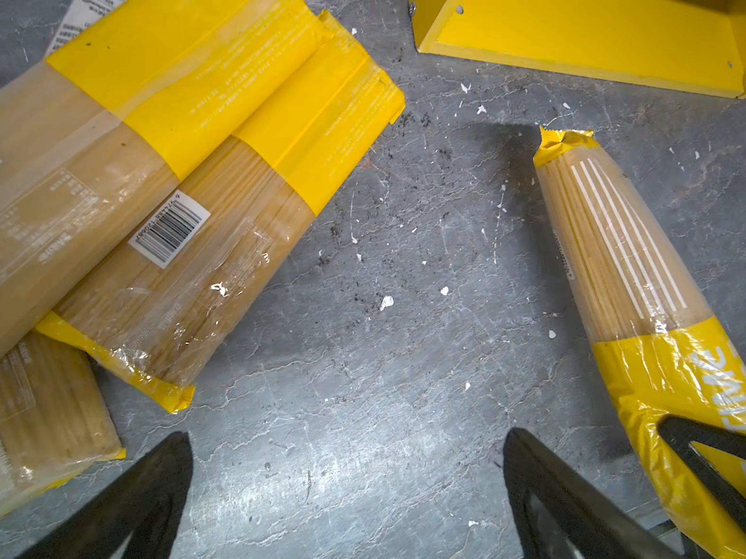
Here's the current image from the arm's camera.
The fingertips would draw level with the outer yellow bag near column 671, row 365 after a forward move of 0.103 m.
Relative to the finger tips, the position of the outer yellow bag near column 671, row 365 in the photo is higher.
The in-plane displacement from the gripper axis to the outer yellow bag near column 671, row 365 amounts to 0.221 m right and 0.064 m down.
